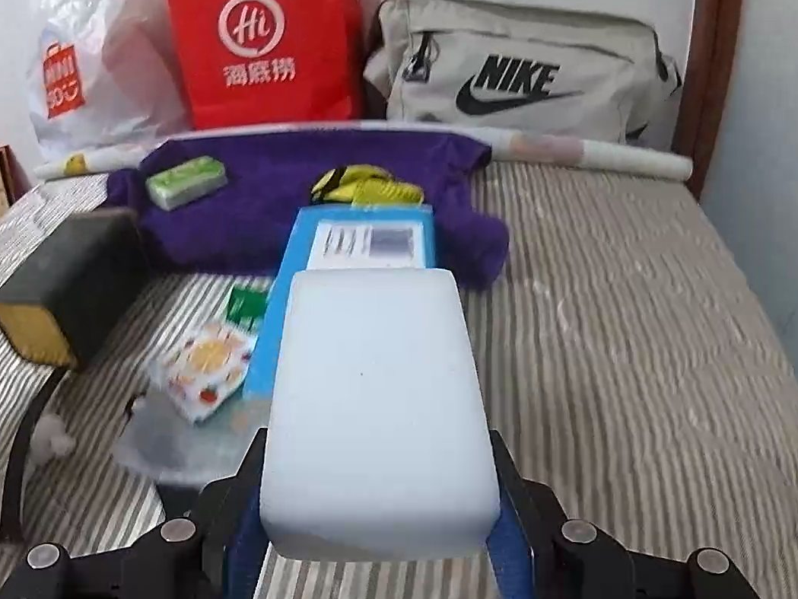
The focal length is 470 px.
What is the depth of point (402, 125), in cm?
47.8
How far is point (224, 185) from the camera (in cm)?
45.7
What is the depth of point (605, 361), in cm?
27.1
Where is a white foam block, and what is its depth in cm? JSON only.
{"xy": [379, 464], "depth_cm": 9.4}
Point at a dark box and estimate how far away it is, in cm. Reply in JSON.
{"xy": [66, 296], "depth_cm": 25.6}
